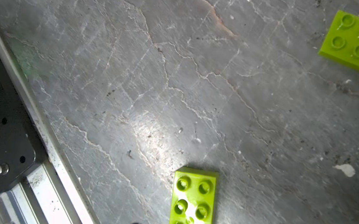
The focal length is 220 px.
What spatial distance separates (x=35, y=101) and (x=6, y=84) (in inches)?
1.17

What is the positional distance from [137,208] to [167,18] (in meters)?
0.157

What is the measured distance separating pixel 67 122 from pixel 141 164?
83 millimetres

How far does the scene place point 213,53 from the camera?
0.598 ft

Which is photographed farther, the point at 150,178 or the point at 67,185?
the point at 67,185

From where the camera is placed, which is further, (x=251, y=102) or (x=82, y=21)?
(x=82, y=21)

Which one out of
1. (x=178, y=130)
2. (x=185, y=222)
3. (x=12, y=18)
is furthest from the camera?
(x=12, y=18)

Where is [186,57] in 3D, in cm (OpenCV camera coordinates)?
(0.7, -4.4, 18.9)

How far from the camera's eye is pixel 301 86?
159mm

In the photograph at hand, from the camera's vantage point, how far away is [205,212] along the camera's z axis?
15.5cm

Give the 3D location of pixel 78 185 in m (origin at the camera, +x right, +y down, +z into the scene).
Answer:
(-0.090, 0.063, 0.214)

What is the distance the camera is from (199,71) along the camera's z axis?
18.5cm

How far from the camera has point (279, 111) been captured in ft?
0.534

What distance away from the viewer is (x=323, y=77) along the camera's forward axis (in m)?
0.154

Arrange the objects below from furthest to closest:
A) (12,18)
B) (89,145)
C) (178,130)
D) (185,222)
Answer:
(12,18) > (89,145) > (178,130) > (185,222)

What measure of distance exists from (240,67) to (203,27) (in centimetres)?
4.6

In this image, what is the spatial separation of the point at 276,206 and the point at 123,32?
19.2 centimetres

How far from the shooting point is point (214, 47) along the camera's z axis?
0.182m

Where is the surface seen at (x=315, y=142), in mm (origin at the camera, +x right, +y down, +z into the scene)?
(103, 22, 153)

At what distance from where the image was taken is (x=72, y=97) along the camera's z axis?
0.727 feet

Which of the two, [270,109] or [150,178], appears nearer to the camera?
[270,109]

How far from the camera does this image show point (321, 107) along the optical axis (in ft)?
0.503
